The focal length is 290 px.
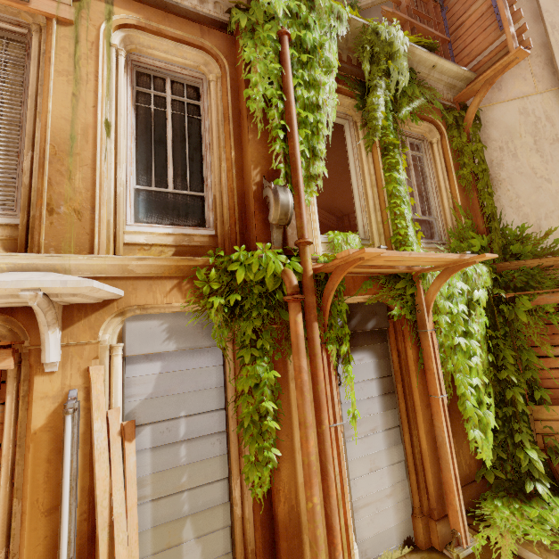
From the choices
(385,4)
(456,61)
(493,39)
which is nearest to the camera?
(493,39)

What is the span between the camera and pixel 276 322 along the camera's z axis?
369cm

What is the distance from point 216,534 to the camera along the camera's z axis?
137 inches

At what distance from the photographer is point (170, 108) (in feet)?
14.6

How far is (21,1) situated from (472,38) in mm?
8562

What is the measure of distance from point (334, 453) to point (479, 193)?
6.25 metres

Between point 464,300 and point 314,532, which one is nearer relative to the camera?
point 314,532

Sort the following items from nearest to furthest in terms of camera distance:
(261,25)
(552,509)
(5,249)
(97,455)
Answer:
1. (97,455)
2. (5,249)
3. (261,25)
4. (552,509)

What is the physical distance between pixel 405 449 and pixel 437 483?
683 millimetres

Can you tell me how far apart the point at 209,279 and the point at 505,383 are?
5951mm

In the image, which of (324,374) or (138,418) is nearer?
(138,418)

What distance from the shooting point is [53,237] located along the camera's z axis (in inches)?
125

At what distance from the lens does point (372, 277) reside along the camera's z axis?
487cm

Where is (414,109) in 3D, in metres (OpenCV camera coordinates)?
(2.94, -3.72, 6.20)

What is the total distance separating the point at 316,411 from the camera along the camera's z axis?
3491 millimetres

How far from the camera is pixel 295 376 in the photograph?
3.32 m

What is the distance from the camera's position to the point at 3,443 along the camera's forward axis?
2.81m

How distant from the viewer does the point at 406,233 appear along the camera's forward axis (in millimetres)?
5261

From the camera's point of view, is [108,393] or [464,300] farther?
[464,300]

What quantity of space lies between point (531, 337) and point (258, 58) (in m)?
7.26

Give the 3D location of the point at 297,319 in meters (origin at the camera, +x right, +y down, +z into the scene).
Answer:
(0.21, 0.48, 3.39)

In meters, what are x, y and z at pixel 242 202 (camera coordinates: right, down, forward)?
(-0.55, -1.13, 4.21)

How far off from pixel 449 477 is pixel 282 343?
3.62m
